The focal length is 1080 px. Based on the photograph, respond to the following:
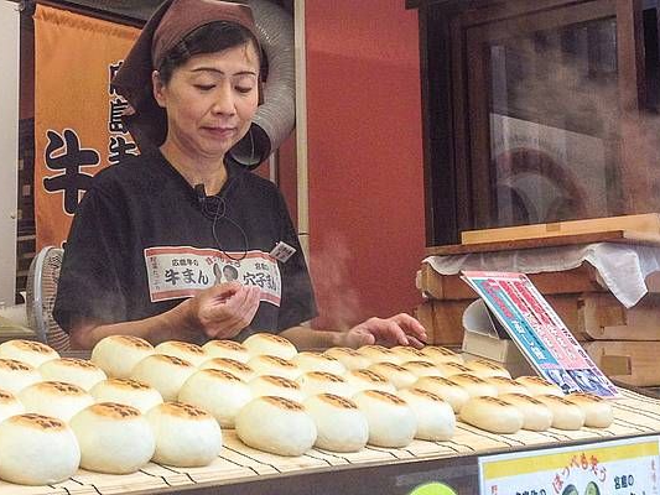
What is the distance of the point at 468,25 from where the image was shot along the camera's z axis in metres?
4.41

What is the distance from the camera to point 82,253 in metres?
2.38

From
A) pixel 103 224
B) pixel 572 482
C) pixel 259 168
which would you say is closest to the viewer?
pixel 572 482

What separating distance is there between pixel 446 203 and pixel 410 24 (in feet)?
2.39

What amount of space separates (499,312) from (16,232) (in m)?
2.84

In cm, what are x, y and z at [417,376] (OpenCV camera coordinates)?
(13, 19, 159)

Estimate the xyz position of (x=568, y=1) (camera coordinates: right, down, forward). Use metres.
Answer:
(0.91, -0.94, 4.21)

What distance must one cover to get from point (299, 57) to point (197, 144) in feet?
4.59

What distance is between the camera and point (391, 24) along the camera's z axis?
417 cm

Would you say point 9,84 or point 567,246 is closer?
point 567,246

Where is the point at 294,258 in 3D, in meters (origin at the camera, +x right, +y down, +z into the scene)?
(-0.09, 0.03, 2.70)

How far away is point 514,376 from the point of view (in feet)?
6.22

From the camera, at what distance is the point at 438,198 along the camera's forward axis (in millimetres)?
4354

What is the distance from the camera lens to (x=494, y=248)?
2.83 metres

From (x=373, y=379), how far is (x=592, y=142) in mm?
2923

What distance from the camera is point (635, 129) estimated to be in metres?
3.95

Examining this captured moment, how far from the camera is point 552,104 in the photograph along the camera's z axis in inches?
173

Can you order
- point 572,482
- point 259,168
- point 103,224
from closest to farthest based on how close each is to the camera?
point 572,482 → point 103,224 → point 259,168

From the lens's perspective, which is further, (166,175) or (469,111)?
(469,111)

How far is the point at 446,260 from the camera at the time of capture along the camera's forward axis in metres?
2.96

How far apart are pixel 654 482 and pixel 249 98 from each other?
147cm

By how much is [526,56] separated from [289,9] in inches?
41.4
